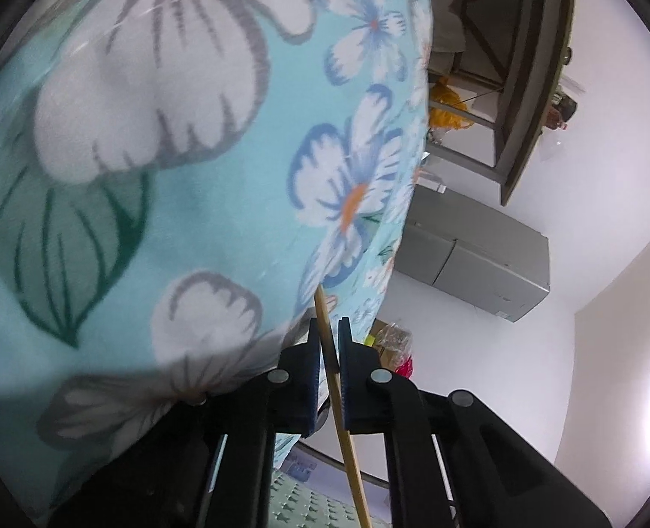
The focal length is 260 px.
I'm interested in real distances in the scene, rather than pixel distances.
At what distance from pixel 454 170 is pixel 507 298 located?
1133 mm

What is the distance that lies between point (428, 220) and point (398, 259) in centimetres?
46.2

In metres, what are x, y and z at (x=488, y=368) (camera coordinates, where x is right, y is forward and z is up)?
(1.402, 1.826, -0.907)

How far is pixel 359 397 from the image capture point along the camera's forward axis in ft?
0.229

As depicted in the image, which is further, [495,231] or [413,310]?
[413,310]

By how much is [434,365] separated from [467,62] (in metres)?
2.157

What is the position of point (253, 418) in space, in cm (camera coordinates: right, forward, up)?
(-1.9, 5.8, -4.0)

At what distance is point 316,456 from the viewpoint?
1688 mm

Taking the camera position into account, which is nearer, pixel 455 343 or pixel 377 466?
pixel 377 466

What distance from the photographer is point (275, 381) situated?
0.072 meters

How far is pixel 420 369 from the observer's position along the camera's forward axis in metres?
1.890

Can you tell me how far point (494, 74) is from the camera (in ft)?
3.035

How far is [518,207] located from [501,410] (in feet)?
5.702

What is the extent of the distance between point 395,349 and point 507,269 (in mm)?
999

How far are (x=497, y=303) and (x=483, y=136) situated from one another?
52.96 inches

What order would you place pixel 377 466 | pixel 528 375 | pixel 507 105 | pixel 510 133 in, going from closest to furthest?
pixel 510 133 → pixel 507 105 → pixel 377 466 → pixel 528 375

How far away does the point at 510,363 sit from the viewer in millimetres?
1819

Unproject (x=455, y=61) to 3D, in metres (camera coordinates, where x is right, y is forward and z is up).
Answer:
(0.672, 0.940, 1.052)

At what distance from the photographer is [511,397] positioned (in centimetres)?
164.2

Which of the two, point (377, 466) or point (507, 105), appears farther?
point (377, 466)

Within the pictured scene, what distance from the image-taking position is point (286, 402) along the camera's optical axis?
67 mm

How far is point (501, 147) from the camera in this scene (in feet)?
2.195

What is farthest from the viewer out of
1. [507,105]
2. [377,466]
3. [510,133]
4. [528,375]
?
[528,375]
